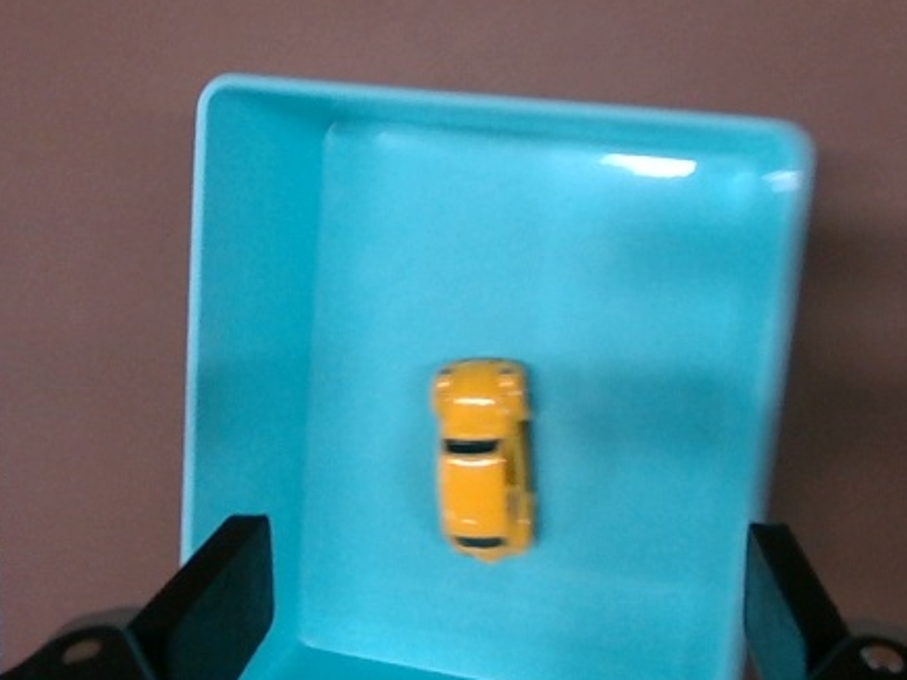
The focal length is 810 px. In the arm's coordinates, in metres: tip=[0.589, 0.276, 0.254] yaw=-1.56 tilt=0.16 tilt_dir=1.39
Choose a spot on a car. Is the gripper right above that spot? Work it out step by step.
Car: pixel (485, 458)
Spot straight below the gripper: (618, 355)
Offset right in the image ≈ -0.064 m
Offset up in the image ≈ -0.046 m
Image right, in the arm's axes = (cos(yaw), sin(yaw)) = (cos(-1.56), sin(-1.56)) = (0.011, -1.000)
Image up, in the arm's axes = (-sin(yaw), cos(yaw)) = (1.000, 0.011)
Move = offset right * image right + offset up * image up = -0.064 * (0.011, -1.000) + (-0.046) * (1.000, 0.011) = (-0.047, 0.063) m
New position = tip + move = (0.589, 0.276) + (-0.047, 0.063) = (0.542, 0.339) m
Distance to move = sqrt((-0.047)^2 + 0.063^2) = 0.079 m
Lined up (within 0.02 m)? 0.079 >= 0.02, so no
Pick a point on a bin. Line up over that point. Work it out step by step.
Bin: pixel (209, 340)
Spot straight below the gripper: (618, 355)
Offset right in the image ≈ -0.176 m
Offset up in the image ≈ 0.020 m
Image right, in the arm's axes = (cos(yaw), sin(yaw)) = (cos(-1.56), sin(-1.56)) = (0.011, -1.000)
Image up, in the arm's axes = (-sin(yaw), cos(yaw)) = (1.000, 0.011)
Move = offset right * image right + offset up * image up = -0.176 * (0.011, -1.000) + 0.020 * (1.000, 0.011) = (0.018, 0.176) m
New position = tip + move = (0.589, 0.276) + (0.018, 0.176) = (0.607, 0.452) m
Distance to move = sqrt(0.018^2 + 0.176^2) = 0.177 m
Already lined up (within 0.02 m)? 0.177 >= 0.02, so no
